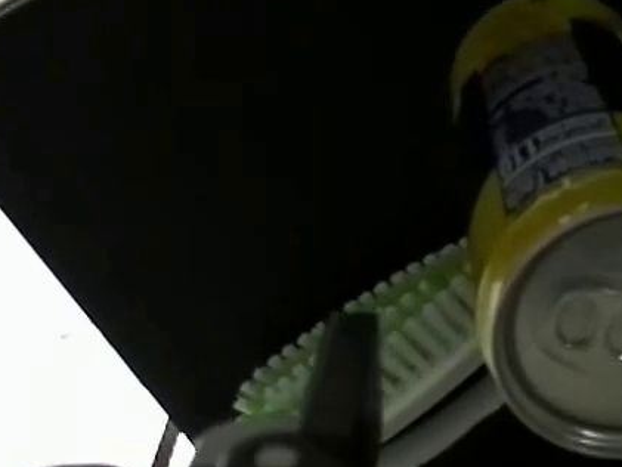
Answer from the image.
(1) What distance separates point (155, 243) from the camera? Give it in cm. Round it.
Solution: approx. 35cm
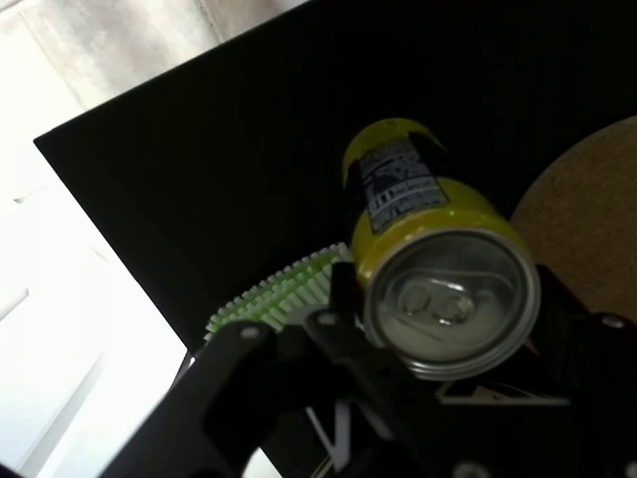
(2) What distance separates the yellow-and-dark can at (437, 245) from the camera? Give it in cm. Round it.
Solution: approx. 14cm
